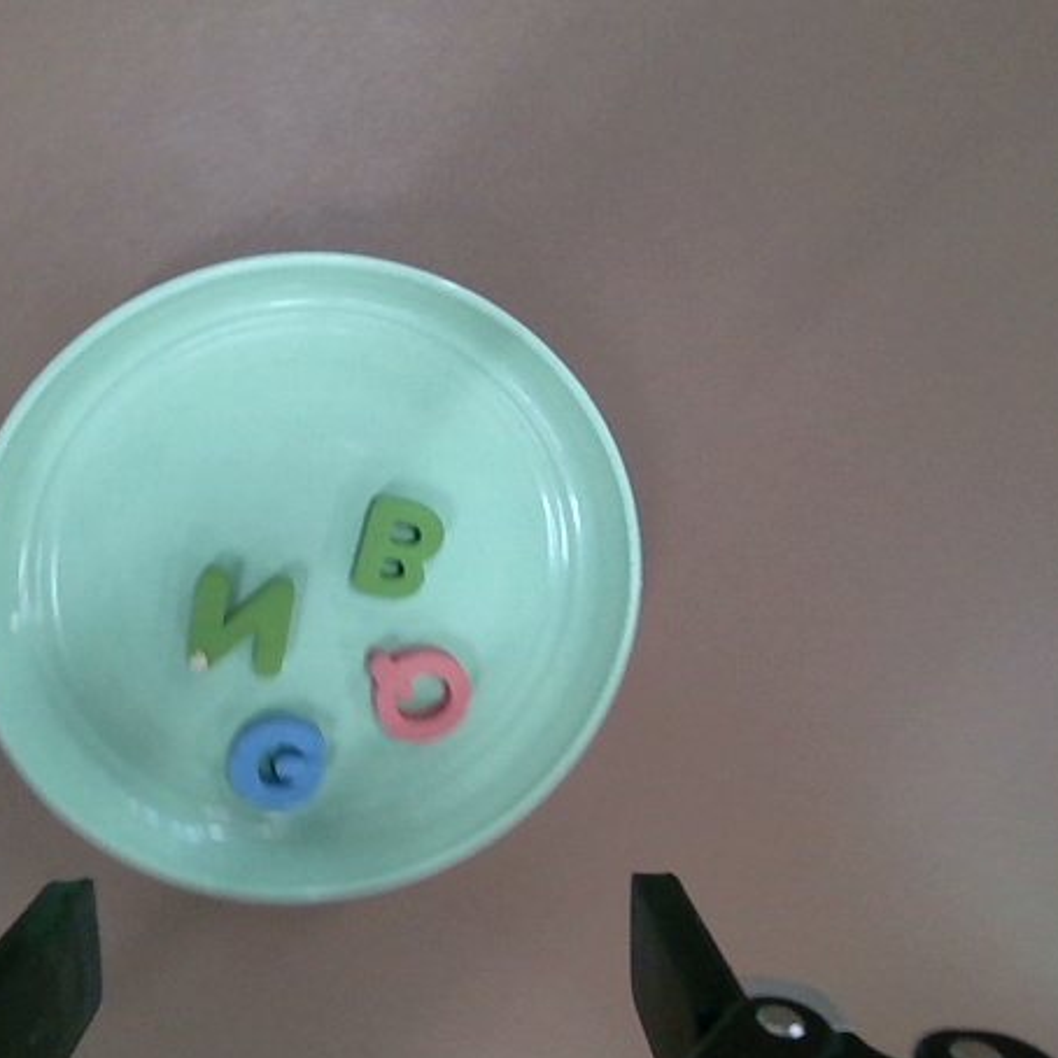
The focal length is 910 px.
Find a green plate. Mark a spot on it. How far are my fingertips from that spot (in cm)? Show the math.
Where the fingertips would meet: at (365, 891), depth ≈ 16.4 cm
Green plate: at (224, 420), depth ≈ 26.7 cm
Forward = object depth - fingertip depth = 26.7 - 16.4 = 10.3 cm
Right of the fingertips ≈ -4.8 cm
Down from the fingertips ≈ -10.2 cm
Distance = √(forward² + right² + down²) = √(10.3² + (-4.8)² + (-10.2)²) = 15.3 cm
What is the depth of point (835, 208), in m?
0.285
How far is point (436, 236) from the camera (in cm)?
26.6
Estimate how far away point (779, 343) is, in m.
0.295
